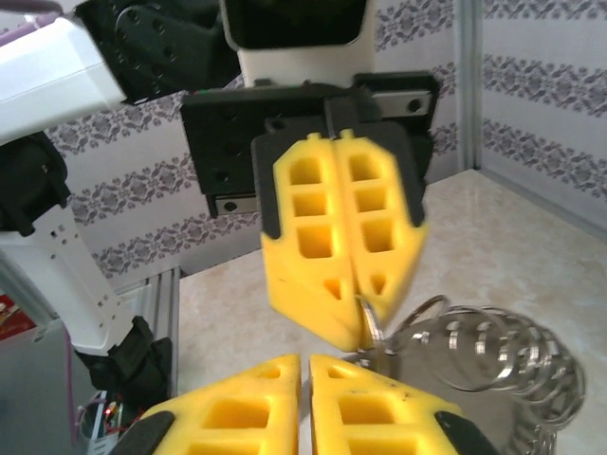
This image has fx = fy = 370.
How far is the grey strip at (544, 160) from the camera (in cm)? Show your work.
True span: about 6.3 cm
Endpoints: (540, 172), (552, 141)
Span in the image = sqrt((552 - 540)^2 + (172 - 141)^2) = 33 px
Depth = focal length * true span / span in the image = 370 * 6.3 / 33 = 70.6 cm
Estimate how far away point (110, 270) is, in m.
0.800
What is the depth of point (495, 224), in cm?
68.6
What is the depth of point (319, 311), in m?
0.105
